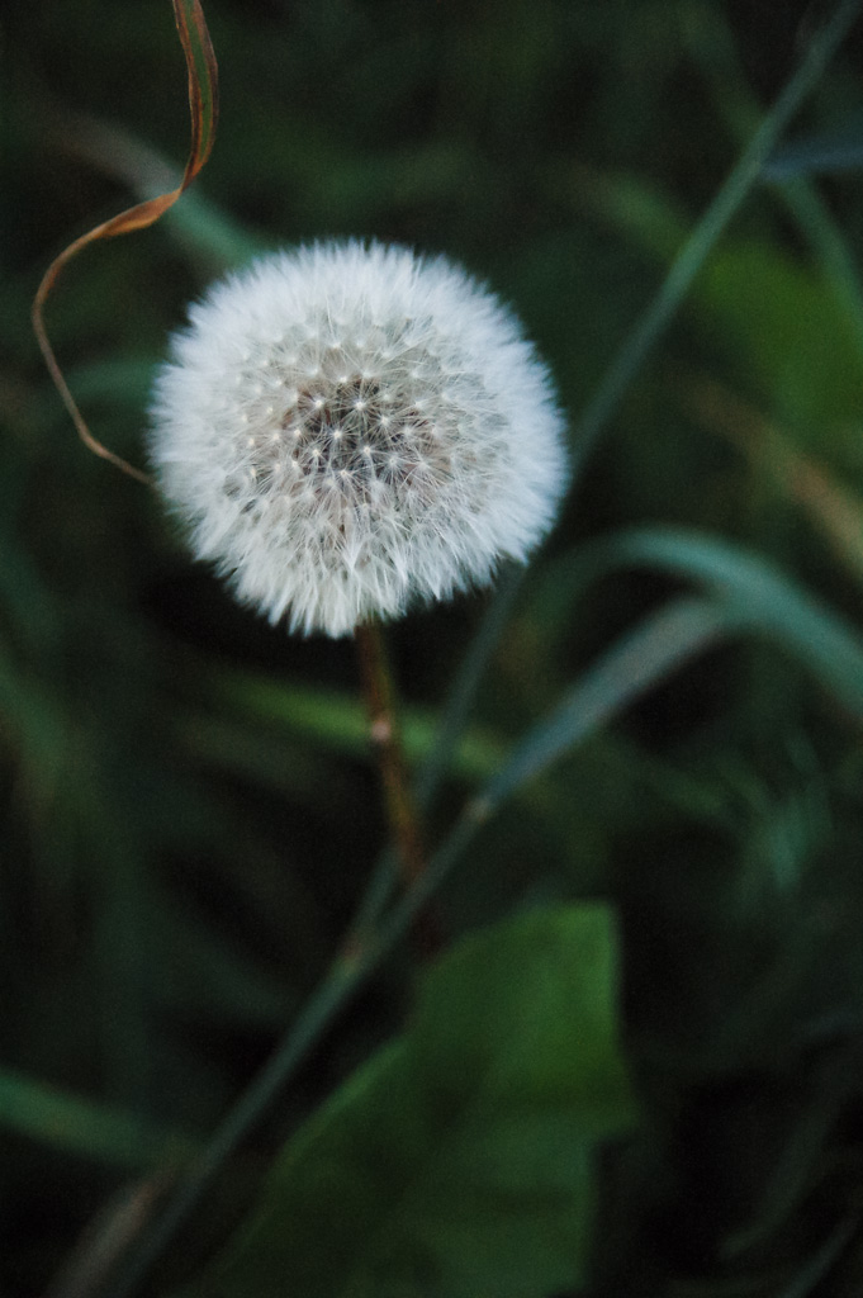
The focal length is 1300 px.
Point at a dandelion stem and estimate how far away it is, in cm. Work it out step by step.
Position in the image: (394, 770)
Edges: (366, 623), (428, 955)
Apparent span = √((428 − 366)² + (955 − 623)²) = 338 px
Real span ≈ 3.7 cm
Depth = focal length × real span / apparent span = 1300 × 3.7 / 338 = 14.2 cm
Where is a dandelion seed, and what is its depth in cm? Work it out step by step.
Position in the image: (357, 434)
Edges: (155, 402), (563, 465)
Apparent span = √((563 − 155)² + (465 − 402)²) = 413 px
Real span ≈ 4.0 cm
Depth = focal length × real span / apparent span = 1300 × 4.0 / 413 = 12.6 cm
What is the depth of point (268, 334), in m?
0.126
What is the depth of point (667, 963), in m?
0.196
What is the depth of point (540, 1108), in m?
0.153
